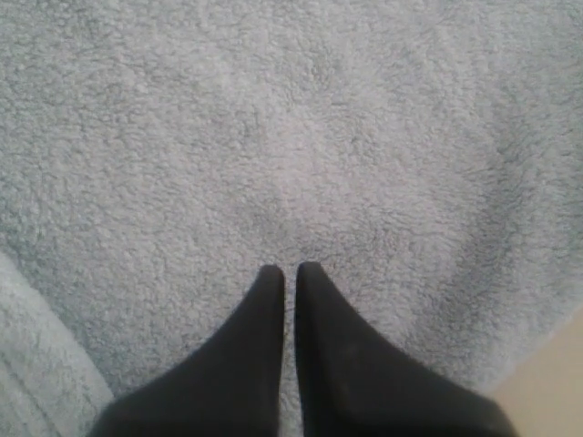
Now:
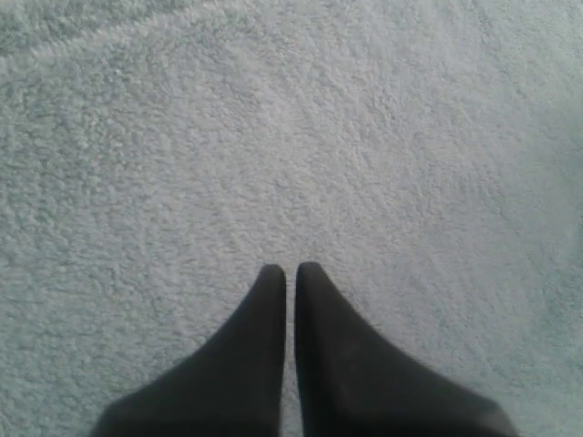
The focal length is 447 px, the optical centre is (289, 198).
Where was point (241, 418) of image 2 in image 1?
on the gripper
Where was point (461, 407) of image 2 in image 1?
on the gripper
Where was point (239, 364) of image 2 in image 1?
on the gripper
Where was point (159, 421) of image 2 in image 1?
on the gripper
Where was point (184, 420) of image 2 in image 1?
on the gripper
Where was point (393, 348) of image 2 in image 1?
on the gripper
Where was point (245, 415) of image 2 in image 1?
on the gripper
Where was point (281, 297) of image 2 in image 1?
on the gripper
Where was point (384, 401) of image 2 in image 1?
on the gripper
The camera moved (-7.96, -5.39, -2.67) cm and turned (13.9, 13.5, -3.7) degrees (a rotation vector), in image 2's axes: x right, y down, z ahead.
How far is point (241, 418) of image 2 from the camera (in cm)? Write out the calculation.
Same point in image 1: it moves with the camera, so can't triangulate
Estimated depth ≈ 5.1 cm
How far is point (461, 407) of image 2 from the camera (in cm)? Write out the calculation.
Same point in image 1: it moves with the camera, so can't triangulate
Estimated depth ≈ 5.5 cm
